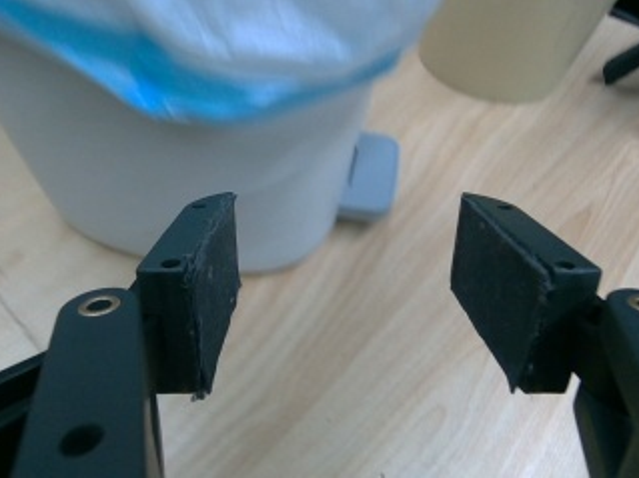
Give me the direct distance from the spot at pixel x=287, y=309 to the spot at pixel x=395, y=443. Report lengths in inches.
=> Approx. 3.4 inches
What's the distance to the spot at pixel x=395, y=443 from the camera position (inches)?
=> Approx. 8.0 inches
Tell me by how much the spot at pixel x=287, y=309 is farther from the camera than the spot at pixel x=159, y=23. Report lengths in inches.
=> Approx. 5.3 inches
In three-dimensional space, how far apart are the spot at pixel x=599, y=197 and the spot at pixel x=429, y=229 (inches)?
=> Approx. 5.5 inches
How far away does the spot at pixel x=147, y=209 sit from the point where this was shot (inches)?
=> Approx. 8.1 inches
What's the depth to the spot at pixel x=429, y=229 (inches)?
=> Approx. 11.2 inches
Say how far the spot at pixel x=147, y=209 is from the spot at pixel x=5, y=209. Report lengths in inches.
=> Approx. 4.9 inches
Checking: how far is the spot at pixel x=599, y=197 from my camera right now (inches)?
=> Approx. 12.5 inches
